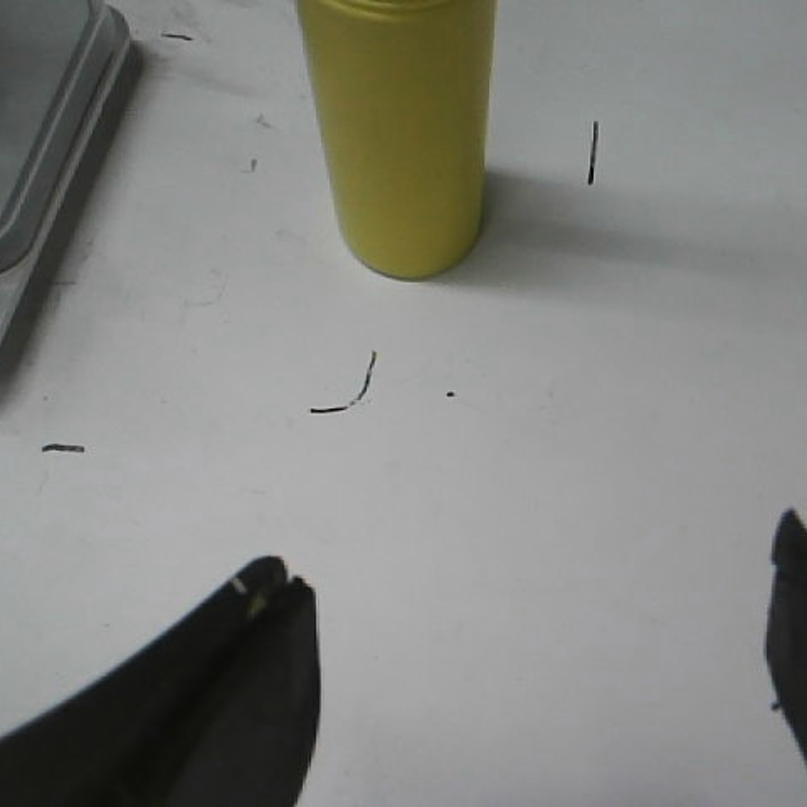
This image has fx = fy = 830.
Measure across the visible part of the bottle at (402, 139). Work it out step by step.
Physical span: about 5.9 cm
Edge pixels: (321, 139), (485, 139)
Apparent span = 485 - 321 = 164 px
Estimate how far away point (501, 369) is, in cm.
35.0
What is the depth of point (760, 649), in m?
0.310
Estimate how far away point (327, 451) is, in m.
0.328
